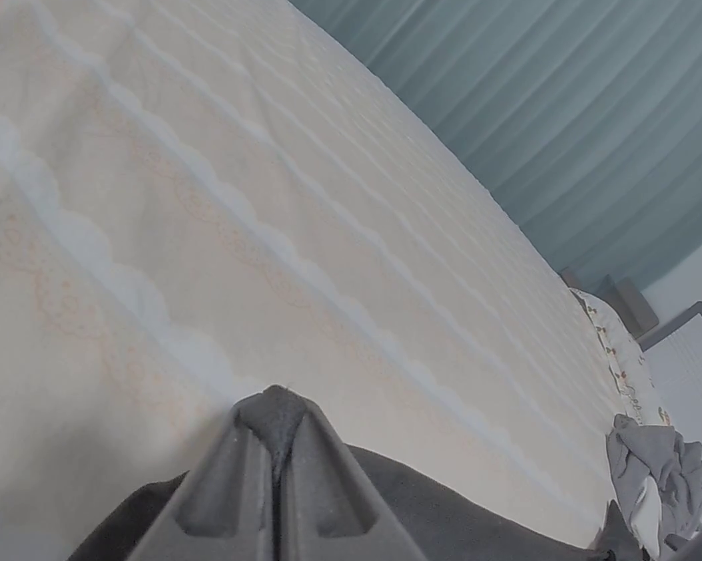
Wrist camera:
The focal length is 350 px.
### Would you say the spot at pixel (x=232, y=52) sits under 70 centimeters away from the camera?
yes

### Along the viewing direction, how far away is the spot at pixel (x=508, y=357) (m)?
I'd estimate 0.330 meters.

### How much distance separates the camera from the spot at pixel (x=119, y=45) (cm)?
Looks like 15.6 centimeters.

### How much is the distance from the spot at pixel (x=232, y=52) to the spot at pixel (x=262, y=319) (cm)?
My estimate is 28.2 centimeters.

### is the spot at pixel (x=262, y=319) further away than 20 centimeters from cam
no

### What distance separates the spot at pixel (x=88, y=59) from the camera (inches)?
Somewhere near 5.1 inches.

